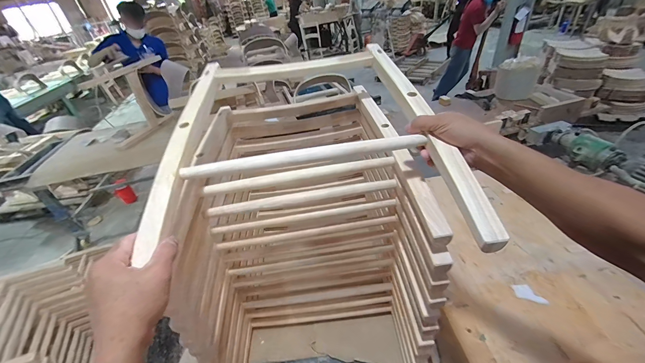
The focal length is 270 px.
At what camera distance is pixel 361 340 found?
2.570 feet

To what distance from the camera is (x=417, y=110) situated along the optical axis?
18.44 inches

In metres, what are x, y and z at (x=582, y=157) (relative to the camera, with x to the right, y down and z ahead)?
(1.053, -0.097, 1.097)

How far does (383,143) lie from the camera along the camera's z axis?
43.4 cm

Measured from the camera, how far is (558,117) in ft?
4.473

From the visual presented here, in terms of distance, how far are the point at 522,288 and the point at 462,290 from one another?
0.149 metres

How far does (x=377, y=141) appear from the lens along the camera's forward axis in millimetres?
434

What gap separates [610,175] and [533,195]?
1.051m

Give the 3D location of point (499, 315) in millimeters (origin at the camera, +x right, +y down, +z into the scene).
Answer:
(442, 336, 678)

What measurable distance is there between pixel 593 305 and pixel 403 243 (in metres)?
0.541

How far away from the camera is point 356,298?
73.8cm

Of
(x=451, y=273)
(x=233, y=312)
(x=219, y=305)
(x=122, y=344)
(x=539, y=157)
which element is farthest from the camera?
(x=451, y=273)

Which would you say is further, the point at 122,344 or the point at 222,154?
the point at 222,154

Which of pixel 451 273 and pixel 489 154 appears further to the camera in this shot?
pixel 451 273

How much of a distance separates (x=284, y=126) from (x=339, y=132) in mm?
173

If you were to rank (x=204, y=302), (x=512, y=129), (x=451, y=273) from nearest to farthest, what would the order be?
(x=204, y=302)
(x=451, y=273)
(x=512, y=129)

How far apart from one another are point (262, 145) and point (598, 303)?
99.4 cm

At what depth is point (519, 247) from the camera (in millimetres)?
802

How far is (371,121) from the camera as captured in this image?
68.4 centimetres

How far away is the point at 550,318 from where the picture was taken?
656 millimetres

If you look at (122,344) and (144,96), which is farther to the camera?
(144,96)

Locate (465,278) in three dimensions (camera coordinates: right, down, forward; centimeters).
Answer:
(39.9, 27.2, 75.8)

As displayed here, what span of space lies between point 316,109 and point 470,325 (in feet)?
2.335
